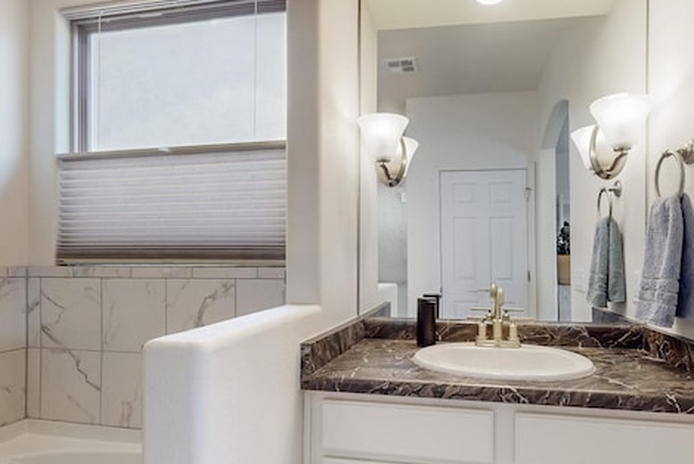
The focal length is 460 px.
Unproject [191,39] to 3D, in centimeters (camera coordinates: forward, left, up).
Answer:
(221, 69, 86)

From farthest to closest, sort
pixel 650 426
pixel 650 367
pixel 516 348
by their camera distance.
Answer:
pixel 516 348
pixel 650 367
pixel 650 426

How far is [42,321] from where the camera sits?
2192mm

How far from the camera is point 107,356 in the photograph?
2.10 meters

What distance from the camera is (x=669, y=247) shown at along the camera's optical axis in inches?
46.4

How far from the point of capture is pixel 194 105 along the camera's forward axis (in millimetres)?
2166

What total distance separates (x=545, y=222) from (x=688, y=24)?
76cm

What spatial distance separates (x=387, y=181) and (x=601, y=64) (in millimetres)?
916

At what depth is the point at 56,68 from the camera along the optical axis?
2.28 meters

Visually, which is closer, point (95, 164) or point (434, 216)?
point (434, 216)

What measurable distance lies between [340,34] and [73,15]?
4.63 feet

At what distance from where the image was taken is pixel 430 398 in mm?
1149

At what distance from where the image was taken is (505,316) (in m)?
1.64

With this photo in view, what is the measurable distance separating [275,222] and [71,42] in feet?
4.39

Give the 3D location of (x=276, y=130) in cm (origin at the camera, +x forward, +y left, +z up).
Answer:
(204, 29, 43)

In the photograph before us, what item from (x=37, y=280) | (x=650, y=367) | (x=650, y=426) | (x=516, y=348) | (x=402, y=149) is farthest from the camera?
(x=37, y=280)

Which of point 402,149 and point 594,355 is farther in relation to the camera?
point 402,149

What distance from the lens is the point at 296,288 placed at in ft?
4.69

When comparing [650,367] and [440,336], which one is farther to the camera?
[440,336]

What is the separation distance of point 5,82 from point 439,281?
2036mm

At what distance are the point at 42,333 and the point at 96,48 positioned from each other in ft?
4.40

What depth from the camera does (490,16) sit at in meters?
1.82

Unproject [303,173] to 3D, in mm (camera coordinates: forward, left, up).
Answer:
(1429, 126, 174)
